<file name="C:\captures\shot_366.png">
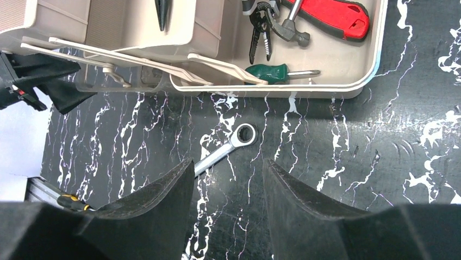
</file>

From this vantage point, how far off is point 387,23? 26.6 cm
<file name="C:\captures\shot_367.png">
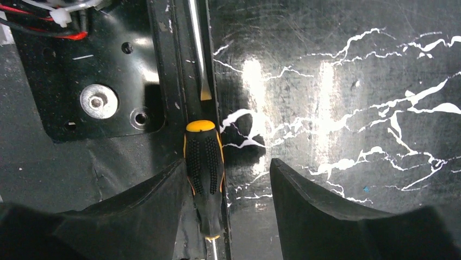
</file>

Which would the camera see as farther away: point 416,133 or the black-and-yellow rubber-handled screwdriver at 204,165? Point 416,133
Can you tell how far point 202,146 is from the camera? 14.1 cm
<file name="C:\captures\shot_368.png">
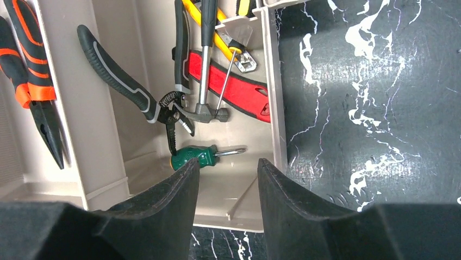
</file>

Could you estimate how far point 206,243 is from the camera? 34.9 cm
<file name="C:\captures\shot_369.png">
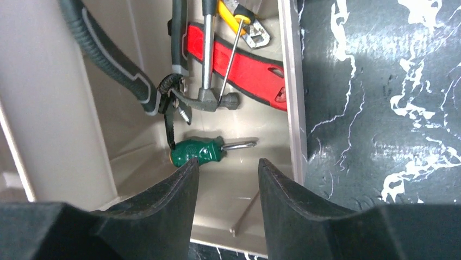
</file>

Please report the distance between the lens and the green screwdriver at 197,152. 25.1 cm
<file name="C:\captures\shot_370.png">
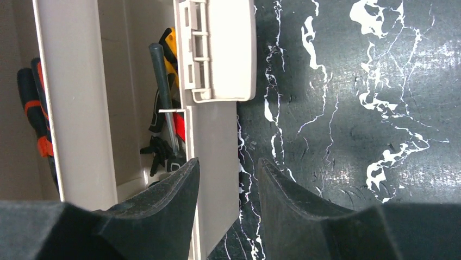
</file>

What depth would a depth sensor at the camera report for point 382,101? 21.4 cm
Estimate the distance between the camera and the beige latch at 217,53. 18.4 cm
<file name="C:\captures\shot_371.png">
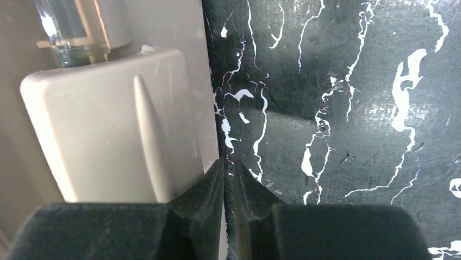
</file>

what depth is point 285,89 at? 17.3 cm
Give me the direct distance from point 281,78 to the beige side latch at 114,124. 12.5 cm
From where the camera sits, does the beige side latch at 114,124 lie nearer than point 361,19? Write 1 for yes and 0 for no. 1
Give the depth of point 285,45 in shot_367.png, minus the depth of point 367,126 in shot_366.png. -12.6 cm
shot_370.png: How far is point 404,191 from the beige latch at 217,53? 20.9 cm
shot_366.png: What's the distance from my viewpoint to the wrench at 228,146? 35.5 cm
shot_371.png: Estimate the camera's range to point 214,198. 8.3 cm
